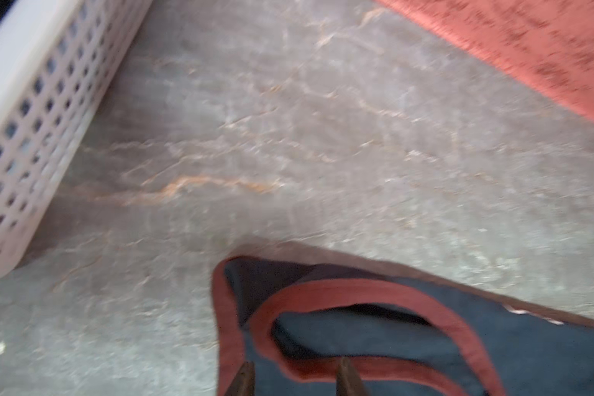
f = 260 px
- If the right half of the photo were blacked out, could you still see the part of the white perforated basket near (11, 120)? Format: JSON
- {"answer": "yes"}
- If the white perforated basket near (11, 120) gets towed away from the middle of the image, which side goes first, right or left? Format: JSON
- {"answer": "left"}
